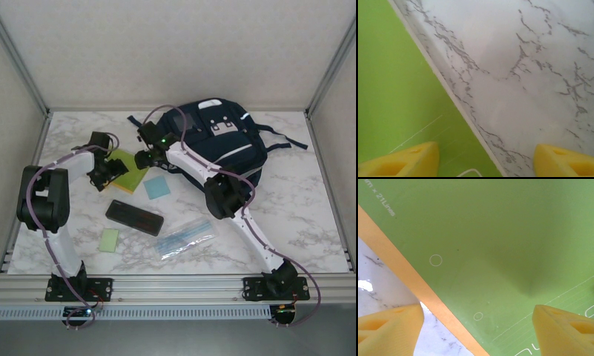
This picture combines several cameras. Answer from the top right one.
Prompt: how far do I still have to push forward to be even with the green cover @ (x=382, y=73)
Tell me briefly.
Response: 3.6 cm from the fingertips.

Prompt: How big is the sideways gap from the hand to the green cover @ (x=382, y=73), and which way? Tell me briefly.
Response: Approximately 6.7 cm left.

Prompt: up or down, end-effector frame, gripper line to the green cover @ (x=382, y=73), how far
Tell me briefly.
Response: About 2.9 cm up.

